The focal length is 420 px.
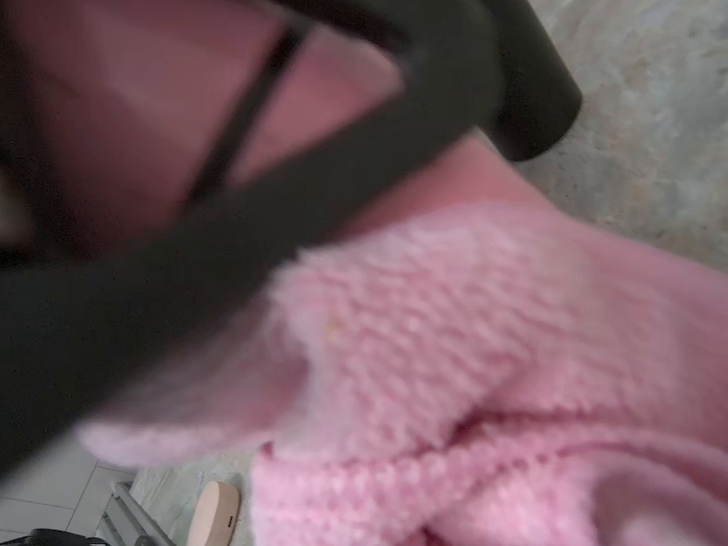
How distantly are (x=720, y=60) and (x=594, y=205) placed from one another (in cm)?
9.2

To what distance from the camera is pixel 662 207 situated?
20.9 cm

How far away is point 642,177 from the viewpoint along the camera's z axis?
224 millimetres

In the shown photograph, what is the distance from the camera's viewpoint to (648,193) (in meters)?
0.22

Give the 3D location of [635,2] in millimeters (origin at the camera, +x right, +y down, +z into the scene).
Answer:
(184, -169, 287)

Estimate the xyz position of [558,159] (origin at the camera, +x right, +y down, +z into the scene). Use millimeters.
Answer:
(129, -69, 276)

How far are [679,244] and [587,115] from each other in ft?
0.38

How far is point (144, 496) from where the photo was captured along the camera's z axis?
1.798 ft

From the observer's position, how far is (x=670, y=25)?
0.841 feet

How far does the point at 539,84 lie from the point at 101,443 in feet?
0.95

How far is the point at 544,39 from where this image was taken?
0.27 meters

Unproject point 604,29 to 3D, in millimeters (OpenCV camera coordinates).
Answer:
(169, -158, 297)

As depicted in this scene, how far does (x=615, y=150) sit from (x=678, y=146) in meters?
0.03

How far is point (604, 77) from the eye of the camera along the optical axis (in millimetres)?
277

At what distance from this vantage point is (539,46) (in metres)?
0.27

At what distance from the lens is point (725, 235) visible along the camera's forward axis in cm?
18.2
